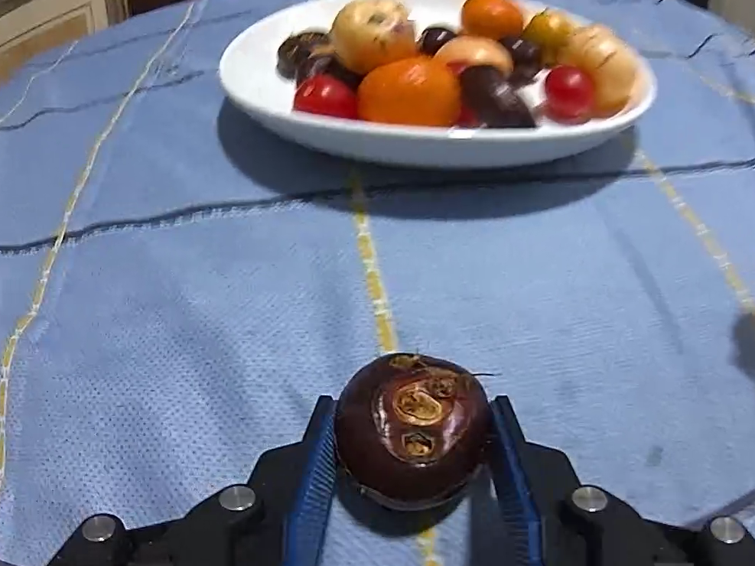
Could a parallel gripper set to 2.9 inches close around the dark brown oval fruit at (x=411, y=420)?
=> Yes
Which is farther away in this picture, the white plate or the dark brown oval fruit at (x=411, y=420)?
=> The white plate
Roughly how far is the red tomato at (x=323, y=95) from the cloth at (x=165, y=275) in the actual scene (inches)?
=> 4.0 inches
